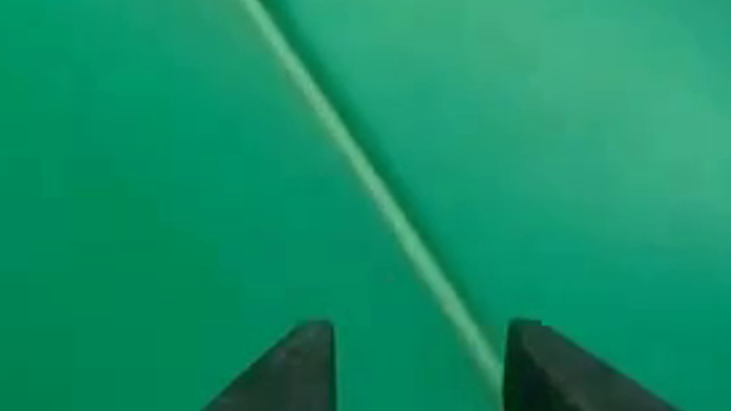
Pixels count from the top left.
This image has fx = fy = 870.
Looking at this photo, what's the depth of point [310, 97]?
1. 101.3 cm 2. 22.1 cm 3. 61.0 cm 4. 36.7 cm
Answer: 2
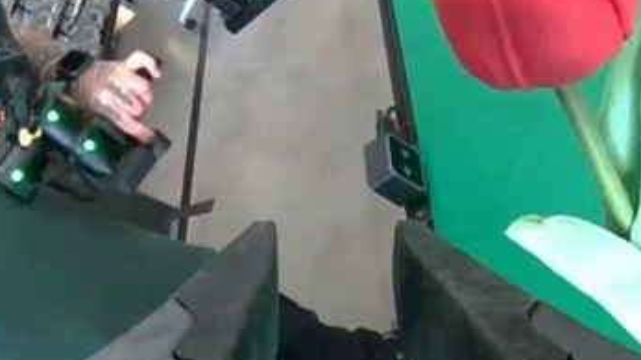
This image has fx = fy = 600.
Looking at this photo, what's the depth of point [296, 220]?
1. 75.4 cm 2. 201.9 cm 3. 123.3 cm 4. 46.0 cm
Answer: 2
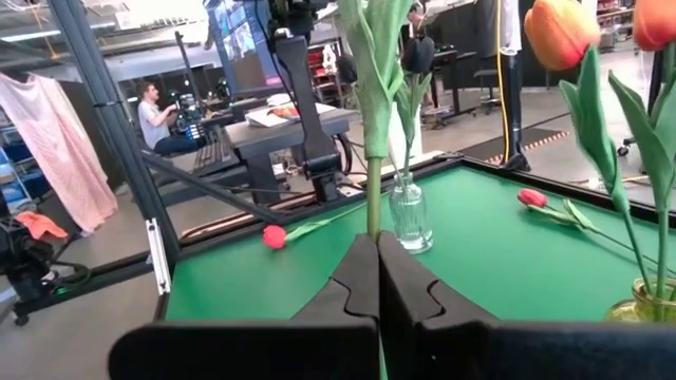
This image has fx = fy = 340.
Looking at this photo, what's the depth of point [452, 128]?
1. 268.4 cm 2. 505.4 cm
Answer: 2
